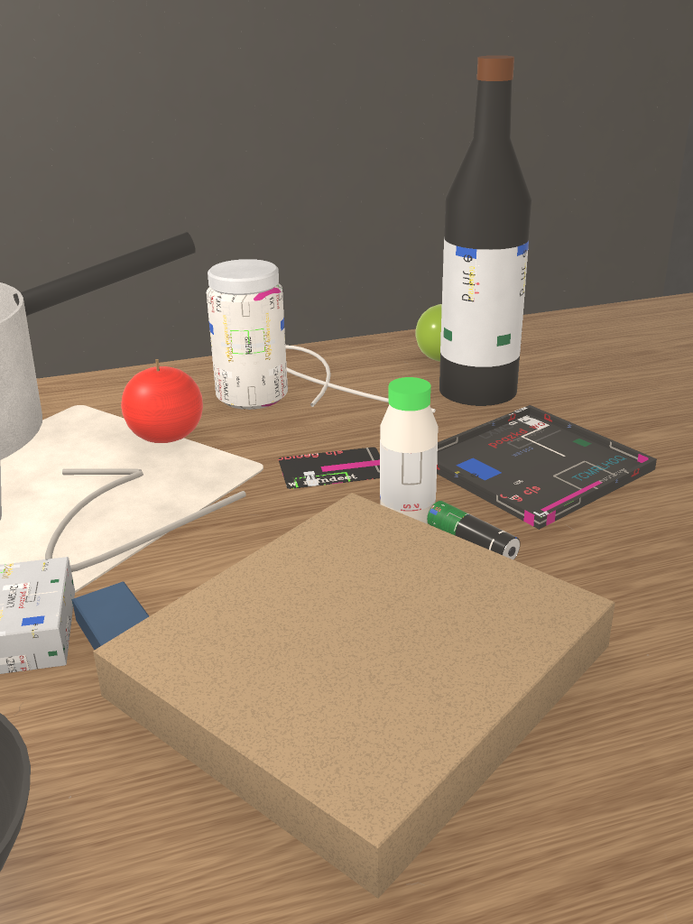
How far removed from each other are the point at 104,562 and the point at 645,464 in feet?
1.414

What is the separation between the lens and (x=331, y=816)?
1.368ft

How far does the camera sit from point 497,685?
48.9 cm

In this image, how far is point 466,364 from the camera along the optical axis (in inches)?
33.85

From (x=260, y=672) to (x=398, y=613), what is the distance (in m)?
0.092

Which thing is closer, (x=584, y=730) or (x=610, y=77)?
(x=584, y=730)

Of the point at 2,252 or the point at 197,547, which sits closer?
the point at 197,547

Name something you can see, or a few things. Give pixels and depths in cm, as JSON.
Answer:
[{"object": "tray", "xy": [538, 465], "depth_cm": 76.6}]

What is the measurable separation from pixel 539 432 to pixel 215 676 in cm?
42.5

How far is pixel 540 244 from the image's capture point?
139.7 centimetres

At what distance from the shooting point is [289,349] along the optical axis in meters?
1.012

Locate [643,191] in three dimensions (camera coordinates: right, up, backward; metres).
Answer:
(0.454, 0.413, -1.410)

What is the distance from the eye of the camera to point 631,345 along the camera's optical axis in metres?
1.006

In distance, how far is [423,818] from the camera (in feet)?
1.409

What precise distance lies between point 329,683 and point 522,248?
47.6 cm

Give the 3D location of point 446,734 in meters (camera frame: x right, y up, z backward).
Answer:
(0.050, -0.135, -0.459)

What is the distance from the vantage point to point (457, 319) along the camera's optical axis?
846 mm
